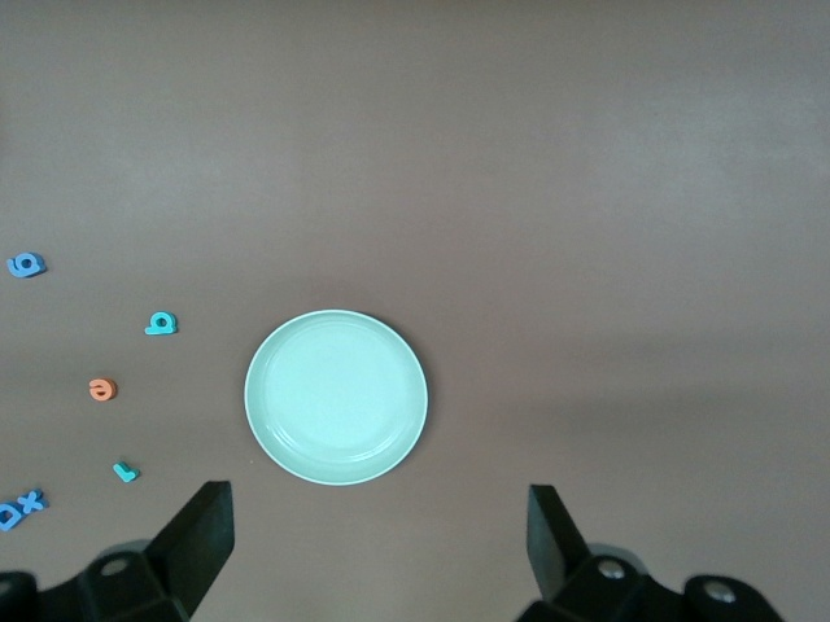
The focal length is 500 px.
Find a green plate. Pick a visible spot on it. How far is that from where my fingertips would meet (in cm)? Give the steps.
Where the fingertips would meet: pixel (385, 495), depth ≈ 16.4 cm
Green plate: pixel (335, 397), depth ≈ 56.6 cm
Forward = object depth − fingertip depth = 56.6 − 16.4 = 40.2 cm
Right of the fingertips ≈ -8.3 cm
Down from the fingertips ≈ 3.5 cm
Total distance = √(forward² + right² + down²) = √(40.2² + (-8.3)² + 3.5²) = 41.2 cm
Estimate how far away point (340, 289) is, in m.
0.552
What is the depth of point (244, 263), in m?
0.549
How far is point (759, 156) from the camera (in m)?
0.526
